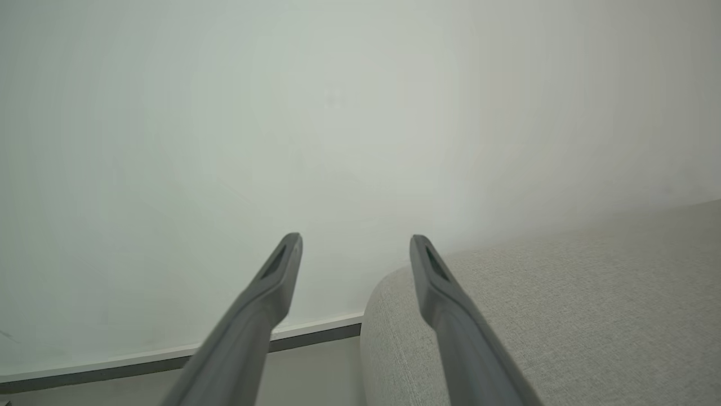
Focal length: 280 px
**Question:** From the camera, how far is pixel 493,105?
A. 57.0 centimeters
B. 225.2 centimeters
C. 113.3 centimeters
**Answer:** A

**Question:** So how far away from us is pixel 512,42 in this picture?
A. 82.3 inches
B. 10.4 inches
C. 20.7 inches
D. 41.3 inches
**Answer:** C

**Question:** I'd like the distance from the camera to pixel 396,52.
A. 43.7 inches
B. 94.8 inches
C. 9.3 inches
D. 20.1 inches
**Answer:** D

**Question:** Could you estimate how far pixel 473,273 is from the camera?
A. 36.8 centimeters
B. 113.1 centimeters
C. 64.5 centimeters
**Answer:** A

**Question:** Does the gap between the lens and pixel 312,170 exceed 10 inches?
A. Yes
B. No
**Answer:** A

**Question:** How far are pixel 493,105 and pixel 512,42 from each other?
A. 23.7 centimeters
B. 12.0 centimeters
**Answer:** B

